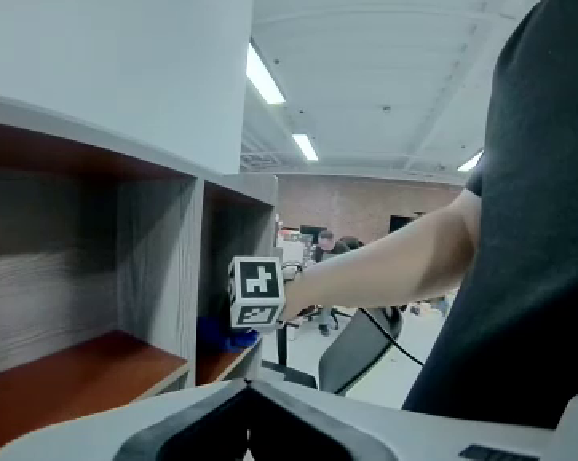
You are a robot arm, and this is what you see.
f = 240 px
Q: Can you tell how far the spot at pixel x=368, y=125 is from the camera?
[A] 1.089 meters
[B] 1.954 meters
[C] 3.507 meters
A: [C] 3.507 meters
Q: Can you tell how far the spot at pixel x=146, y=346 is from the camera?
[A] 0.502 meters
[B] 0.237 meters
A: [B] 0.237 meters
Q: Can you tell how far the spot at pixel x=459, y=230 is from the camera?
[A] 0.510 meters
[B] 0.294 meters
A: [B] 0.294 meters
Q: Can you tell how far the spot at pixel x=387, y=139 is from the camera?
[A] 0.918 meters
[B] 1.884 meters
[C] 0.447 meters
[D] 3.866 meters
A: [D] 3.866 meters
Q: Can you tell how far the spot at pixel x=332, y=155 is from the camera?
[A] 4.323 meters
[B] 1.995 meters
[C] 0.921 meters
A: [A] 4.323 meters
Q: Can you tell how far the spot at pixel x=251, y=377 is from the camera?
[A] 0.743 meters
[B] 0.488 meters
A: [B] 0.488 meters
